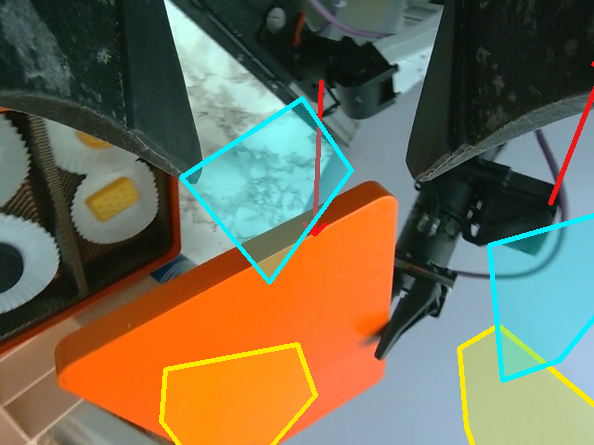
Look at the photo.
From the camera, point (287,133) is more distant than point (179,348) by 0.40 metres.
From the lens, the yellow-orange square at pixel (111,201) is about 0.37 metres away.
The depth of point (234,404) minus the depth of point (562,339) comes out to -0.31 metres.
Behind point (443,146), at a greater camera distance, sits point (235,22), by 0.30 metres.
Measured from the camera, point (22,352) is 0.34 metres away.
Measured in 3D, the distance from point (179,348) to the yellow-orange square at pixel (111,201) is 0.23 metres.
